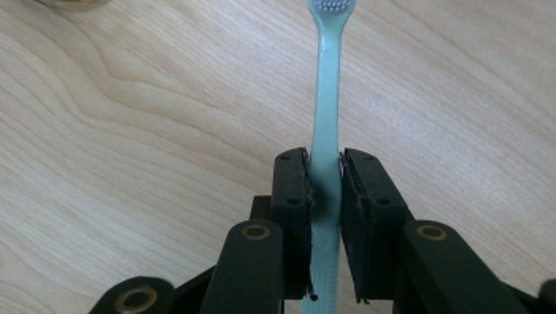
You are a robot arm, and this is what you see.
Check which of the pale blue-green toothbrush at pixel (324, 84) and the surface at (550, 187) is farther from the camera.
The surface at (550, 187).
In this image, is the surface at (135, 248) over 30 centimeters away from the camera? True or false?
False.
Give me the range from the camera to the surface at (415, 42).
About 15.8 centimeters.
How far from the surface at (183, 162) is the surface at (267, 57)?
About 6.7 centimeters.
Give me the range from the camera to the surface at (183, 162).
About 17.7 centimeters.
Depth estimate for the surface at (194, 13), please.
About 17.5 centimeters.
